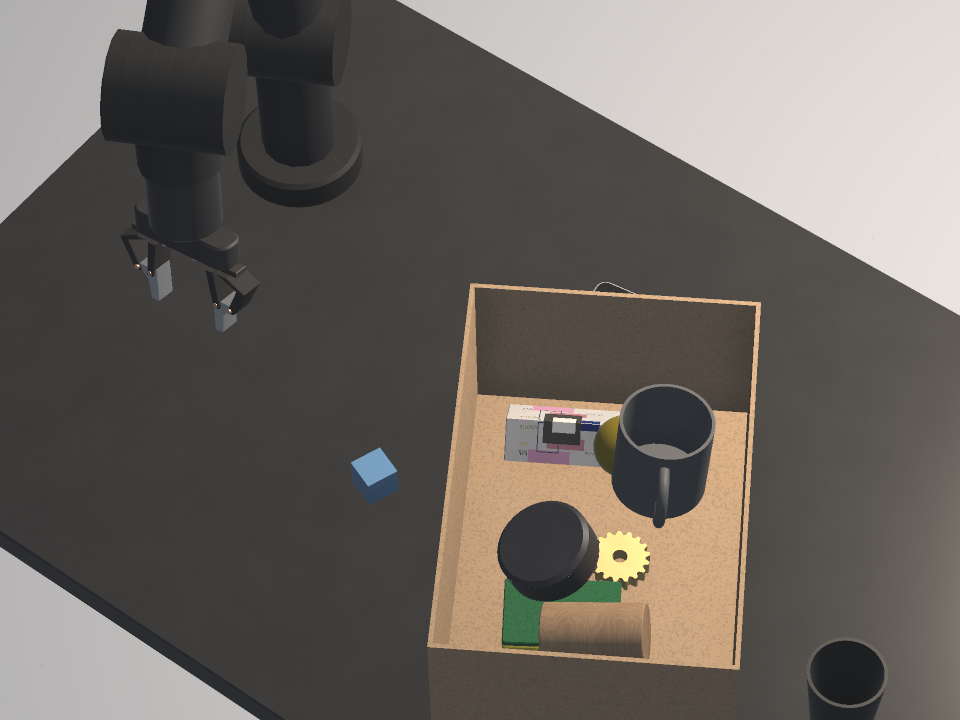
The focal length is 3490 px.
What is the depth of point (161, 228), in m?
2.899
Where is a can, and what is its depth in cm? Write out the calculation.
Position in the image: (548, 551)
Edges: (519, 512), (577, 590)
Apparent size = √((577 - 519)² + (590 - 512)²) = 97 px
Actual size ≈ 8.8 cm
Distance = focal length · actual size / apparent size = 3490 · 8.8 / 97 = 316.6 cm
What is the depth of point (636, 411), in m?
3.060
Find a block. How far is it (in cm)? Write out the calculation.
Position in the image: (374, 476)
Edges: (364, 456), (385, 496)
Apparent size = √((385 - 364)² + (496 - 456)²) = 45 px
Actual size ≈ 4.1 cm
Distance = focal length · actual size / apparent size = 3490 · 4.1 / 45 = 318.0 cm
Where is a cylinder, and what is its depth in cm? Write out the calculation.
Position in the image: (596, 628)
Edges: (539, 627), (650, 631)
Apparent size = √((650 - 539)² + (631 - 627)²) = 111 px
Actual size ≈ 9.5 cm
Distance = focal length · actual size / apparent size = 3490 · 9.5 / 111 = 298.7 cm
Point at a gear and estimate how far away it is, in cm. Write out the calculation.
Position in the image: (623, 551)
Edges: (599, 557), (649, 564)
Apparent size = √((649 - 599)² + (564 - 557)²) = 50 px
Actual size ≈ 4.5 cm
Distance = focal length · actual size / apparent size = 3490 · 4.5 / 50 = 314.1 cm
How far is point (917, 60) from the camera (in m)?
4.330
